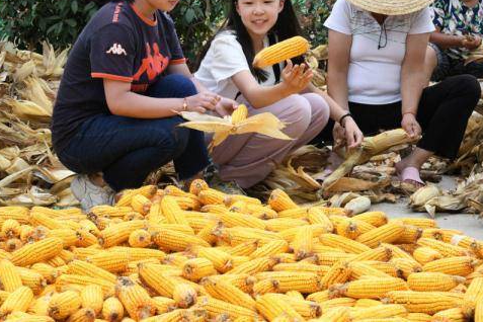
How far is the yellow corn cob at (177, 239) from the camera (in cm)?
309.2
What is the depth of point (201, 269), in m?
2.805
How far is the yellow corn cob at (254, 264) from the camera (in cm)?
286.3
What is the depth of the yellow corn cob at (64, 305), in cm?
255.3
